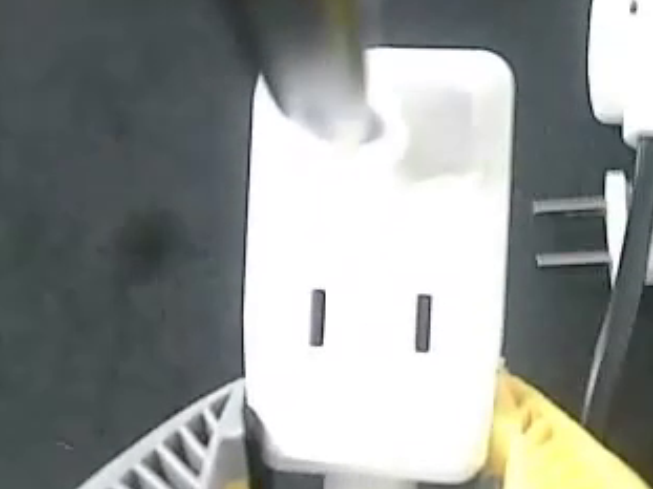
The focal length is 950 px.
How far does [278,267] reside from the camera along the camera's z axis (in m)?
0.119

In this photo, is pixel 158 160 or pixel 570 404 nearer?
pixel 570 404

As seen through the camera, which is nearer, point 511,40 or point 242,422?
point 242,422

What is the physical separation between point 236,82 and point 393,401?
0.576ft

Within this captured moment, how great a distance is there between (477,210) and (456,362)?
0.019 metres

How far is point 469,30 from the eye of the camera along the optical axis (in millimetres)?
252

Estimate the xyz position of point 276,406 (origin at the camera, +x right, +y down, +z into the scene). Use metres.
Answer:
(-0.006, 0.020, 0.118)

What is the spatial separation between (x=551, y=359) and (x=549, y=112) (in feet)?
0.209

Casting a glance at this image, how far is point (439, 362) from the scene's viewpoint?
0.115m

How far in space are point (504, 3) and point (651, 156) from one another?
0.287 feet

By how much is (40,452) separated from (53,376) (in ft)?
0.066

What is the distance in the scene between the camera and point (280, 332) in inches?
4.67

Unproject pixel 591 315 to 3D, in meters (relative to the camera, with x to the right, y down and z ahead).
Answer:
(0.059, 0.016, 0.208)

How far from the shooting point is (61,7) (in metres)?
0.316

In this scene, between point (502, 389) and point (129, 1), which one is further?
point (129, 1)

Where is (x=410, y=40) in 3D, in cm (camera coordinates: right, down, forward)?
(2.3, -5.5, 25.7)

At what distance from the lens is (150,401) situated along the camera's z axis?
0.797 ft

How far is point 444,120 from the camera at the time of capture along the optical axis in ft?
0.381

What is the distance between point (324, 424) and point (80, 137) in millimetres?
194

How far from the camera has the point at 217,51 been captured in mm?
283

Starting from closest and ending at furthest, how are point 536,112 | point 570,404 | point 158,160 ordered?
point 570,404 → point 536,112 → point 158,160

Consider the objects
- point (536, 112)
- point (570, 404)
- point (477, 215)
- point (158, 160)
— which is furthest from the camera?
point (158, 160)

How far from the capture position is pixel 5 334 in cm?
26.9
